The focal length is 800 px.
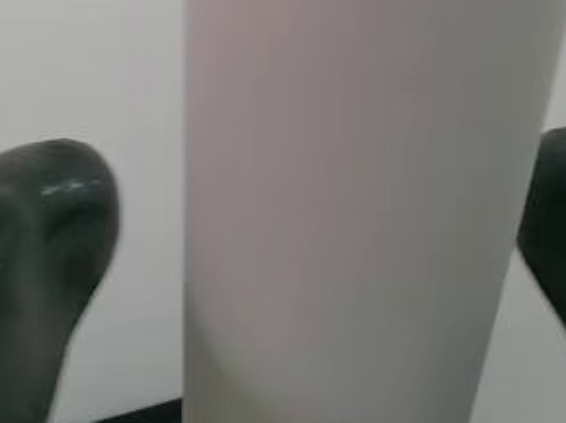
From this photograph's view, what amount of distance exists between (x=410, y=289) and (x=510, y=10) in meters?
0.027

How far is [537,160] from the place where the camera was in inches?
3.44

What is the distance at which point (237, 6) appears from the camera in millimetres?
65

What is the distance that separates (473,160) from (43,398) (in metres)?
0.046

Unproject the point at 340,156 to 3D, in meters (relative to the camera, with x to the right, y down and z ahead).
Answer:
(0.005, -0.005, 0.070)

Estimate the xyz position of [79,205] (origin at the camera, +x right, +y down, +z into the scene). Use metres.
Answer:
(-0.022, -0.001, 0.085)

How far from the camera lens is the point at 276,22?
6.5 centimetres

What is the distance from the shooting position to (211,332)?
0.278ft

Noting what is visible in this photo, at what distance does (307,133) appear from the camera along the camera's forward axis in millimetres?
70

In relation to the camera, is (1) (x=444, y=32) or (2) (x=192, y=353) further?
(2) (x=192, y=353)

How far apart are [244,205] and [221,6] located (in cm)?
1.9

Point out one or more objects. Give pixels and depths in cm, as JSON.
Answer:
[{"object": "white leg", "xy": [381, 90], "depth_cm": 6.7}]

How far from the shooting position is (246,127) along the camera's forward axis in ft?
0.237

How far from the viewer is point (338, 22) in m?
0.065

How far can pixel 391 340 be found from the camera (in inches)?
3.13
